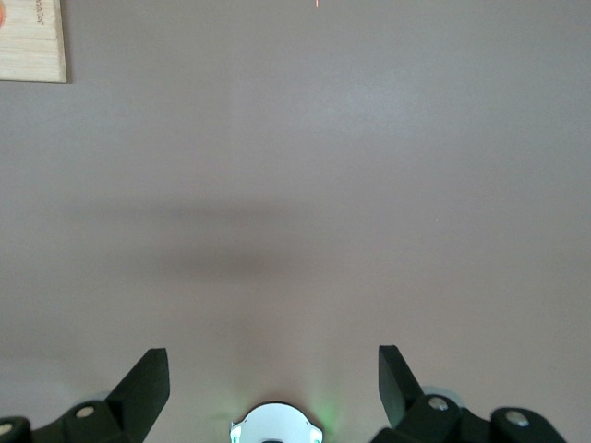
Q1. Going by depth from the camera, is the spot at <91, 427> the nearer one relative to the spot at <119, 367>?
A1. Yep.

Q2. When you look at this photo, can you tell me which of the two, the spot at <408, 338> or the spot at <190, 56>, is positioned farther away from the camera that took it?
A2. The more distant is the spot at <408, 338>.

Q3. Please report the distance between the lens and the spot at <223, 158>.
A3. That's 61.4 centimeters.

